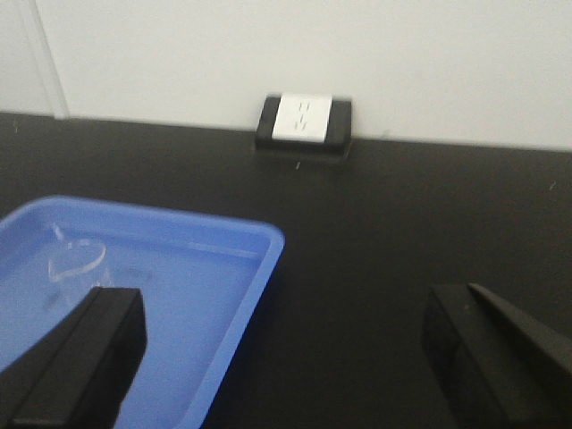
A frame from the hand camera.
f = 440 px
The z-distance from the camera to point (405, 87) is 69.6 centimeters.
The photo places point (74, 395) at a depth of 7.3 centimeters.
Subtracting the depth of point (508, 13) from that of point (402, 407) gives -28.1 centimeters.
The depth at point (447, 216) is 54.2 centimeters.
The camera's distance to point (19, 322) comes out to 41.7 centimeters.
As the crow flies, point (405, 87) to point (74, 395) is 69.4 centimeters.
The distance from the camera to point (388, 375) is 35.4 centimeters.
